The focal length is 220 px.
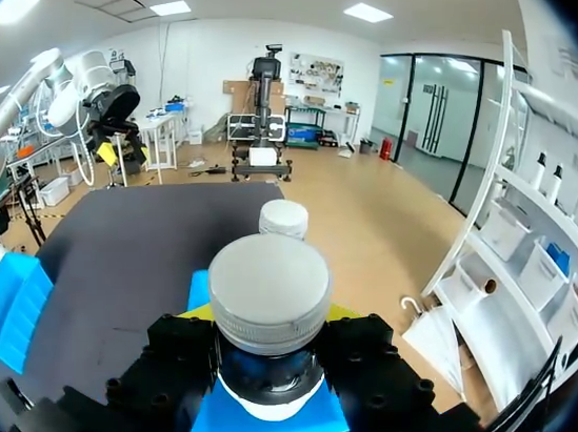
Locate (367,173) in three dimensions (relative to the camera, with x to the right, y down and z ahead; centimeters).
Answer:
(115.9, -62.0, 309.2)

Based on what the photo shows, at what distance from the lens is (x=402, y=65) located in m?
3.19

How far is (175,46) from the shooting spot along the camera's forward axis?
8.981 feet

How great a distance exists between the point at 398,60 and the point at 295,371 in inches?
197.25

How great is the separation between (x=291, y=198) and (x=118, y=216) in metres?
1.84

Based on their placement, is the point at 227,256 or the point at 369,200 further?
the point at 369,200

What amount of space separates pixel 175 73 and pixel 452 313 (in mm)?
4830

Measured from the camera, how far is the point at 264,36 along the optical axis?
303.9cm

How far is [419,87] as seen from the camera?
2979 millimetres

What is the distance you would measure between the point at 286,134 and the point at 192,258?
145.51 inches

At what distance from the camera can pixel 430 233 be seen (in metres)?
1.94

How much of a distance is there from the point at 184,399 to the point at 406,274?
5.656 feet

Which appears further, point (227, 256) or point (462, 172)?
point (462, 172)

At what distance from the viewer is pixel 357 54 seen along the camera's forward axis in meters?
3.51

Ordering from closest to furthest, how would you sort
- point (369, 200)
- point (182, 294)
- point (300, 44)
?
1. point (182, 294)
2. point (369, 200)
3. point (300, 44)

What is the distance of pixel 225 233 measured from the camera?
464mm

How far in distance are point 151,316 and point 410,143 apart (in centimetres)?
429.8

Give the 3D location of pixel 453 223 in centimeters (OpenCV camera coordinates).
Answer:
(200.7, 7.7, 218.0)

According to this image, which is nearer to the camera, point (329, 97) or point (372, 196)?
point (372, 196)

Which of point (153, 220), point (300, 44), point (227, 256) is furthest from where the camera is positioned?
point (300, 44)

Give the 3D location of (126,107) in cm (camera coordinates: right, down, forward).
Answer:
(-31.7, -21.9, 31.5)

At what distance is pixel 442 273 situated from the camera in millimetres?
1110

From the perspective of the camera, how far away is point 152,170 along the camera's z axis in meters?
2.50
